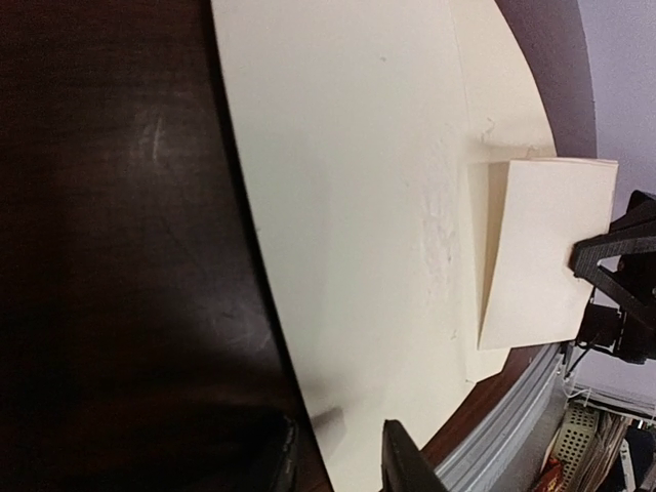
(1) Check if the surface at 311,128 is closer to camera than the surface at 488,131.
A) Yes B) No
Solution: A
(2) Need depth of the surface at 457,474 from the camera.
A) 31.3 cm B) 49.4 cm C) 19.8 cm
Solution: C
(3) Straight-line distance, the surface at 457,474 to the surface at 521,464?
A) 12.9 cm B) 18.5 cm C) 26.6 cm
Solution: C
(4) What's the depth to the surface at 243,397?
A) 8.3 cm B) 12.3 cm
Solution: A
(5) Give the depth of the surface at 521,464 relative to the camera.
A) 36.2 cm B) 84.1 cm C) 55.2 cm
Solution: A
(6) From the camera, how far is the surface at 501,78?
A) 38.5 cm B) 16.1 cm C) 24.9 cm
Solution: B
